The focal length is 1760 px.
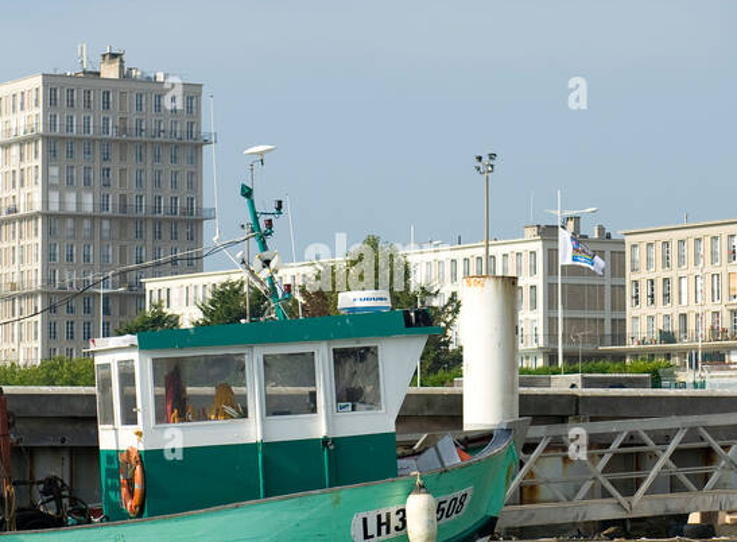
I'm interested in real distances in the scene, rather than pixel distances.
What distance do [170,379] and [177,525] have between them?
197 centimetres

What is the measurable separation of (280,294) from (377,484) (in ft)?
12.4

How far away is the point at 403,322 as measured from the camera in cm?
2363

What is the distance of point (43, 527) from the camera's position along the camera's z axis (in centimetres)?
2405

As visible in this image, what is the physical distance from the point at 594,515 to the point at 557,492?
2.12 m

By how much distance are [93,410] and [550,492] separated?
27.8 ft

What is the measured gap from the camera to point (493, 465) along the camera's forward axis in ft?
81.1

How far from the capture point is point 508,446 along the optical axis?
82.6 ft

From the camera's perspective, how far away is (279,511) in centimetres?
2288

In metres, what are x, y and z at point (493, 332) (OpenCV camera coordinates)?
(2.02, 0.99, 28.44)

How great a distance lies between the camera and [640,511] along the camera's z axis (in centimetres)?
3004

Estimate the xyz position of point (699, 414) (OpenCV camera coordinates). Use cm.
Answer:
(697, 302, 3698)

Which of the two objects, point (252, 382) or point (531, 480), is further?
point (531, 480)

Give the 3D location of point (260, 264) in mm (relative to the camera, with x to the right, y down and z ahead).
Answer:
(-1554, -84, 25480)

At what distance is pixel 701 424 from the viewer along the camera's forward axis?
106ft

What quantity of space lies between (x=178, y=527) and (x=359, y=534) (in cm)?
239

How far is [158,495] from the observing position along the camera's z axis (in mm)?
23329

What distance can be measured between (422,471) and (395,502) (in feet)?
4.84

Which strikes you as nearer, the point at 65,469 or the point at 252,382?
the point at 252,382

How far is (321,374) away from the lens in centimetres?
2356
